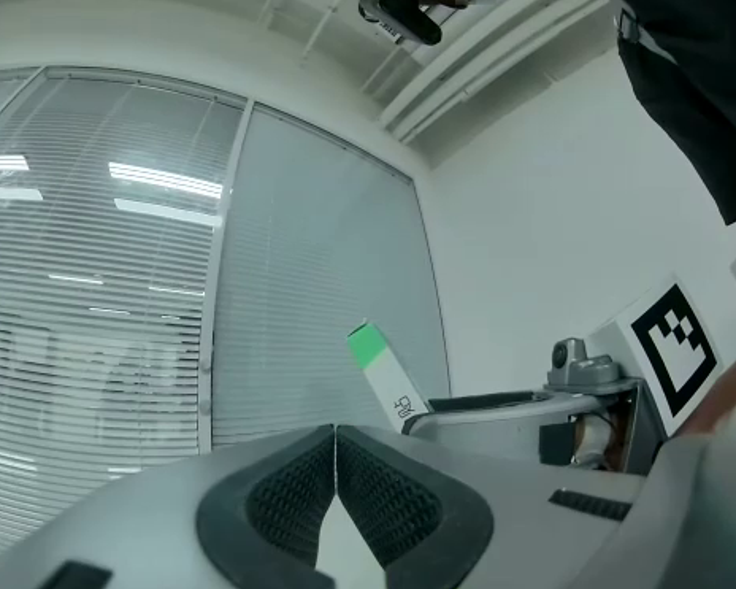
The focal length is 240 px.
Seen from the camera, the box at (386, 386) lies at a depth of 13.0 cm.
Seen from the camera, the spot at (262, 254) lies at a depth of 74.2 cm.
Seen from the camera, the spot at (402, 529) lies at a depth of 6.0 cm.
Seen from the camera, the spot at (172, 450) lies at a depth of 40.0 cm.
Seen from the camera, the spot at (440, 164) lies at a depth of 174.5 cm.
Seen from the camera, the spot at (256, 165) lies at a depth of 83.3 cm.
